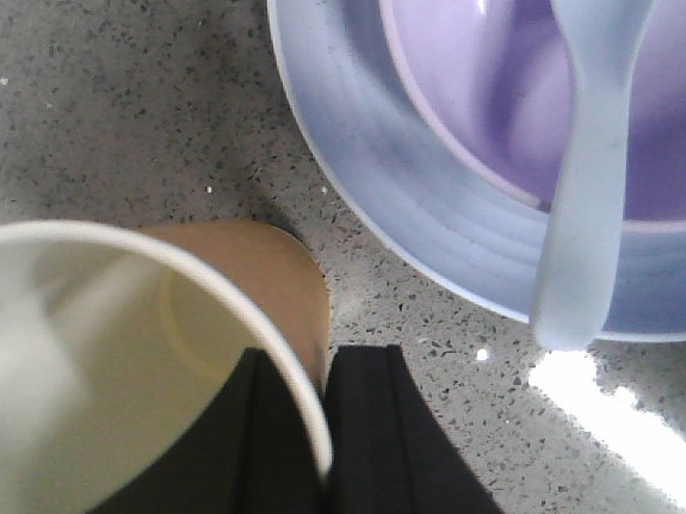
Q1. Let me know the depth of the spoon seen at (585, 158).
(A) 3.3 in (B) 5.7 in
A1. (B)

Q2. Can you tell how far the bowl seen at (468, 61) is from the camera?
(A) 7.8 in (B) 12.8 in
A2. (A)

Q3. Which is closer to the camera if you compare the speckled grey counter seen at (97, 97) and the cup seen at (109, 371)?
(A) the cup (B) the speckled grey counter
A3. (A)

Q4. So how far is the surface at (531, 54) from the bowl seen at (468, 61)?
(A) 1.4 in (B) 0.8 in
A4. (B)

Q5. What's the range from the camera to the plate seen at (359, 169)?
(A) 2.1 in (B) 7.7 in (C) 1.1 in (D) 4.0 in
A5. (B)

Q6. depth from camera for the surface at (100, 253)
(A) 5.2 in (B) 10.1 in
A6. (A)

Q7. Give me the depth of the surface at (0, 104).
(A) 19.1 in (B) 4.4 in (C) 9.2 in (D) 2.1 in
A7. (C)

Q8. I'd like the distance from the camera to the surface at (531, 54).
(A) 13.4 in (B) 7.7 in (C) 2.5 in (D) 4.4 in
A8. (B)

